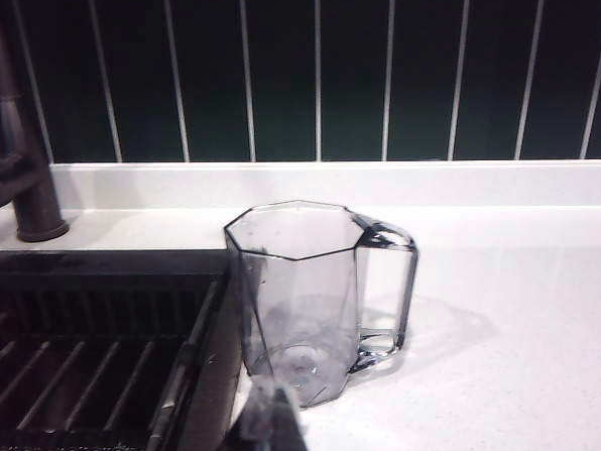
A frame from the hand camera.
> Of point (537, 274) and point (568, 197), which is a longer way from the camera?
point (568, 197)
> the camera and point (593, 381) more than 20 inches apart?
no
> Distance from point (537, 274) to point (593, 381)? Report lengths in inches.
5.4
> Range to point (443, 401)? Report lengths in inches.
10.6
> Please tell me the depth of point (280, 133) as seen from the camera. Report lengths in inches.
20.8
> how far away is point (241, 156) from the camera in this shot
Report lengths in inches.
21.2
